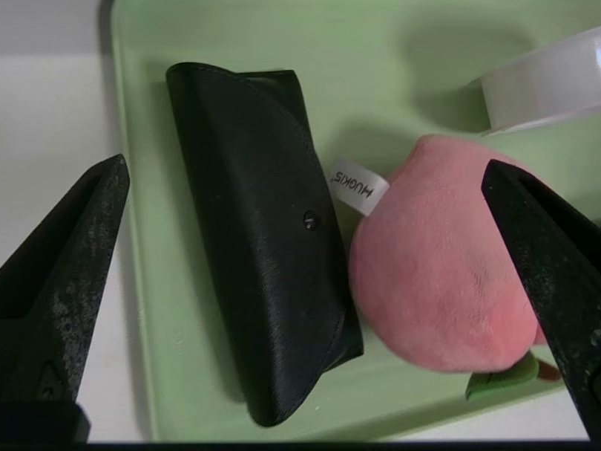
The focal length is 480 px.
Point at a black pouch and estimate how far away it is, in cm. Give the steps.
Pixel: (260, 235)
Endpoints: (230, 70), (310, 392)
Size in pixels = √((310 - 230)² + (392 - 70)²) = 332 px
Actual size ≈ 15.6 cm
Distance = focal length × actual size / size in pixels = 480 × 15.6 / 332 = 22.6 cm
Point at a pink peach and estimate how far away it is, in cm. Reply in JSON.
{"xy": [438, 279], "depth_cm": 20.3}
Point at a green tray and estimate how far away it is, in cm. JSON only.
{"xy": [386, 28], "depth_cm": 29.6}
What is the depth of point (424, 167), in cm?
22.9
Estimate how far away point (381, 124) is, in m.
0.289
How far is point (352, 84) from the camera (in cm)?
28.6
